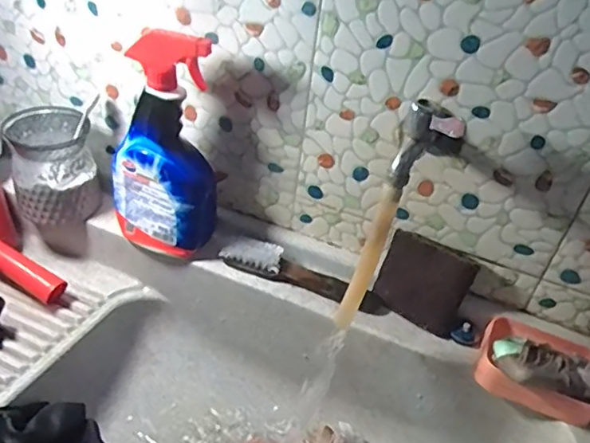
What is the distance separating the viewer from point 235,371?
2.431 feet

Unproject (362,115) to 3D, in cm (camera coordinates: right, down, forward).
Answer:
(7.2, -11.2, 57.8)

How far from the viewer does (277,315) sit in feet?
2.247

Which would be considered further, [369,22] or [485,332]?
[485,332]

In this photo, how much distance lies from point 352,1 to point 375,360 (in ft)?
1.317

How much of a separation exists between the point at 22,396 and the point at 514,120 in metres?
0.577

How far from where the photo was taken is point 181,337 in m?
0.743

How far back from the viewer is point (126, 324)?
2.343ft

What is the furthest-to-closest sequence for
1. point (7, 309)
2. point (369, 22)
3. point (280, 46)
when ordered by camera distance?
point (7, 309) → point (280, 46) → point (369, 22)

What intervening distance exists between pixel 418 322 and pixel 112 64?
19.05 inches

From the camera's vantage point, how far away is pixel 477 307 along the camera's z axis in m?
0.645

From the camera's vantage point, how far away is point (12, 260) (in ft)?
2.155

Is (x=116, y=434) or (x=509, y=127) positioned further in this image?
(x=116, y=434)

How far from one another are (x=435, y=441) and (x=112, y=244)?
1.605 feet

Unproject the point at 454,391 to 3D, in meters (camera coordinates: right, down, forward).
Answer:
(0.184, 0.197, 0.628)

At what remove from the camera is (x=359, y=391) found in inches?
26.93

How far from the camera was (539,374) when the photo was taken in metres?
0.532

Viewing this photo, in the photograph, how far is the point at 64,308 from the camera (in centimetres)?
67.4

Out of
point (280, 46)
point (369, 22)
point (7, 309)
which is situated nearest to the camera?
point (369, 22)

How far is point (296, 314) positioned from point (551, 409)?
0.293 metres

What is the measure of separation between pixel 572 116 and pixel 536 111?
3.1 centimetres

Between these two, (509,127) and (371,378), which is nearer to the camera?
(509,127)

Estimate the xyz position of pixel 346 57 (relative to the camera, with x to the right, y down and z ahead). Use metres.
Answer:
(0.052, -0.166, 0.550)
